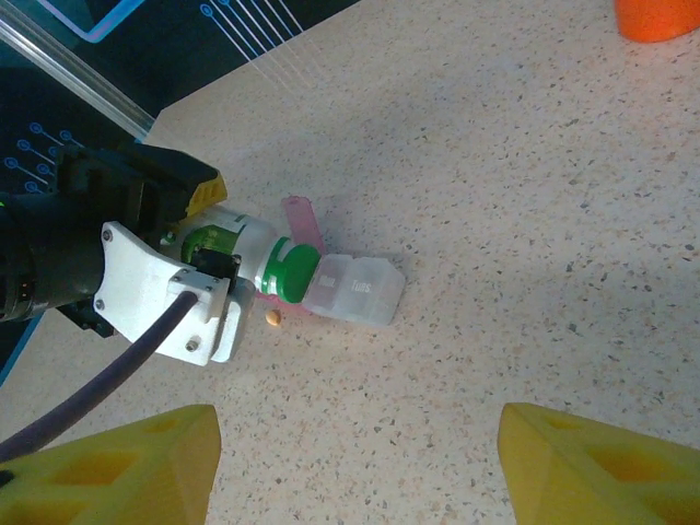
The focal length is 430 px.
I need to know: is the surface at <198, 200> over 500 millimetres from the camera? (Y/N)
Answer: N
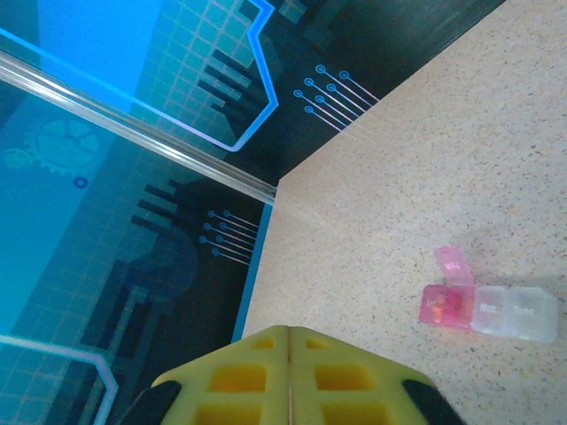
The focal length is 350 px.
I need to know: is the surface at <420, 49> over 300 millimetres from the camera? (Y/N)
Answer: Y
